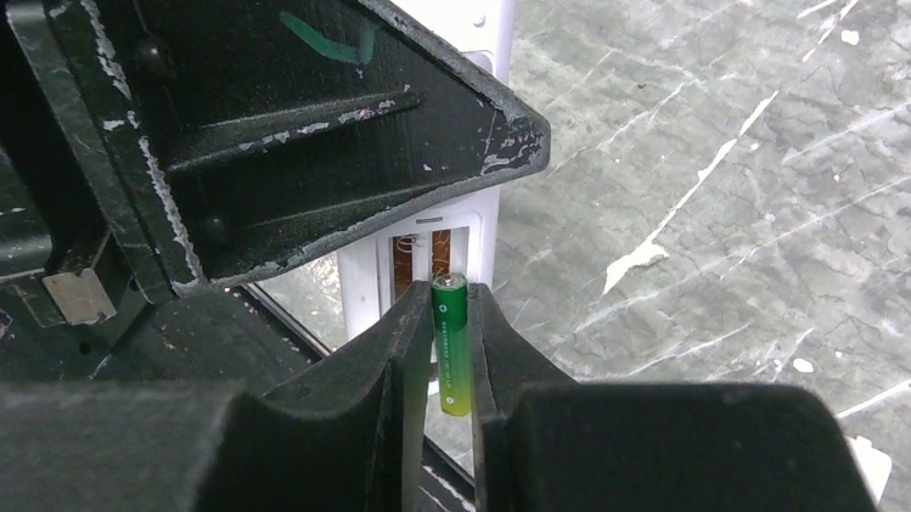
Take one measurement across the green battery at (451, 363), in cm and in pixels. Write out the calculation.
Real span ≈ 3.5 cm
Edges: (448, 273), (454, 414)
Apparent span = √((454 - 448)² + (414 - 273)²) = 141 px
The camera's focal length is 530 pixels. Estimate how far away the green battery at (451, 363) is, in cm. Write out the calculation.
Depth = focal length · real span / apparent span = 530 · 3.5 / 141 = 13.2 cm
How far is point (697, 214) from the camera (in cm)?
23.0
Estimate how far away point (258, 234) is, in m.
0.10
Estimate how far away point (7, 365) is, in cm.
25.8
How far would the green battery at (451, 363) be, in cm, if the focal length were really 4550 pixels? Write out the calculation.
Depth = focal length · real span / apparent span = 4550 · 3.5 / 141 = 112.9 cm
